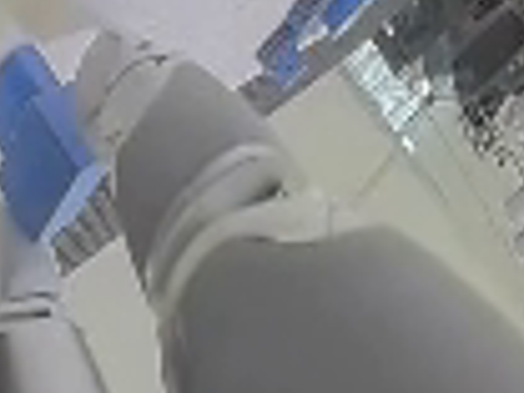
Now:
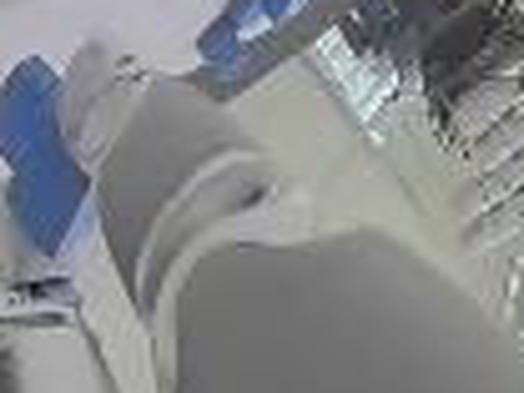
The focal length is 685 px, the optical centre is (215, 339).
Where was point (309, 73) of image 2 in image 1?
[345, 81]
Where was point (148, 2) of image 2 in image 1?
[226, 9]
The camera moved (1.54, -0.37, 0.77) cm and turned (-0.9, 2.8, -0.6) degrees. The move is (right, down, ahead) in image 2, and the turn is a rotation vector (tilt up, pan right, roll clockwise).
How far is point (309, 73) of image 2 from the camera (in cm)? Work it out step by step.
Same point in image 1: (345, 81)
Lens distortion: too large to triangulate
Depth ≈ 156.0 cm
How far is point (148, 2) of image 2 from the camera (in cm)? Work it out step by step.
Same point in image 1: (226, 9)
Lens distortion: too large to triangulate
Depth ≈ 21.5 cm
